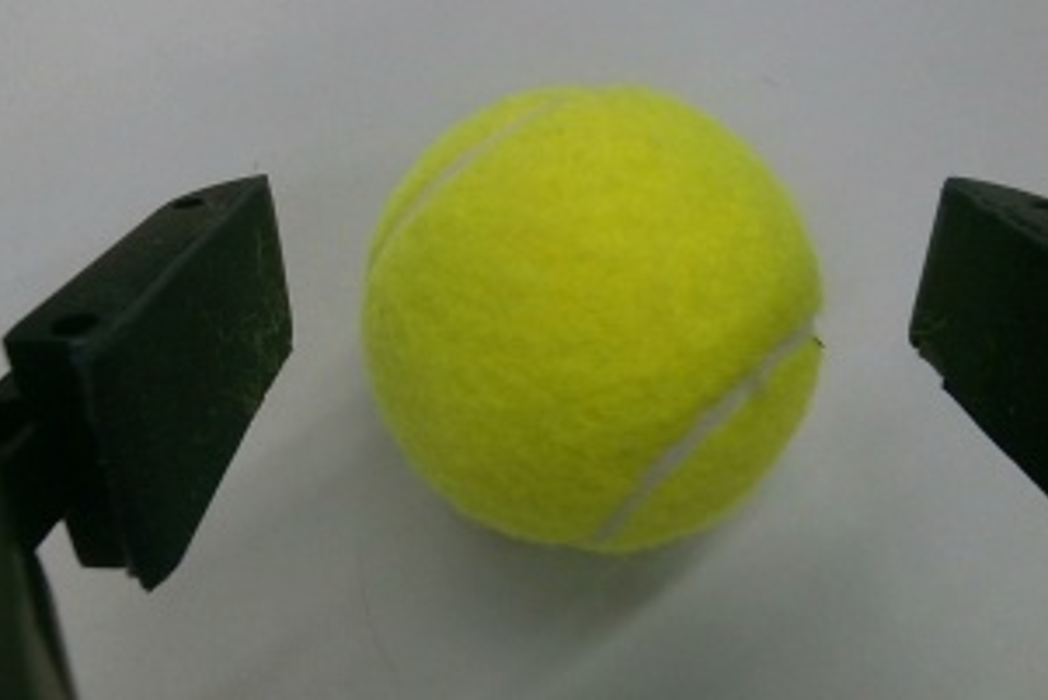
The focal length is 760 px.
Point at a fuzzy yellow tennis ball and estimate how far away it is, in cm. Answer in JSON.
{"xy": [593, 297], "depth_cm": 8.2}
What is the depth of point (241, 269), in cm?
8.8
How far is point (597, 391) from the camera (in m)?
0.08
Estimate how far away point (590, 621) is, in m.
0.12
